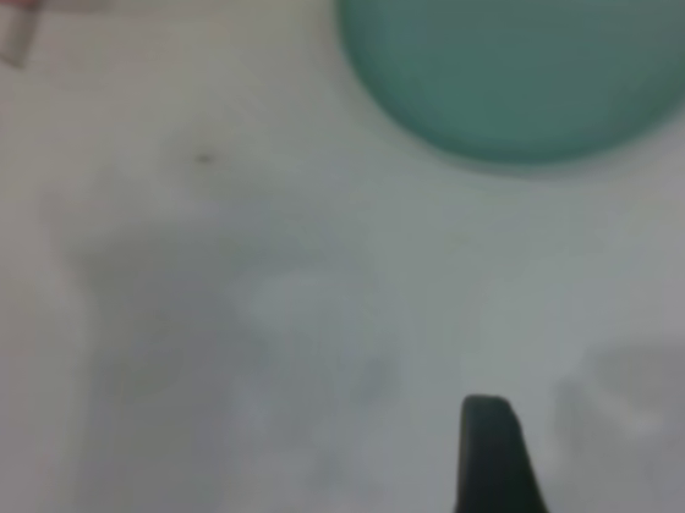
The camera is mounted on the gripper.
Give an estimate of the distance between the surface at 201,260 and the surface at 182,169. [cm] Answer in JSON.
Answer: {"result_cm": 5.6}
i need the depth for the surface at 489,255
[cm] Answer in JSON.
Answer: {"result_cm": 37.9}
Estimate the distance between the camera and the surface at 529,298. [cm] Answer in JSON.
Answer: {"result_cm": 37.1}
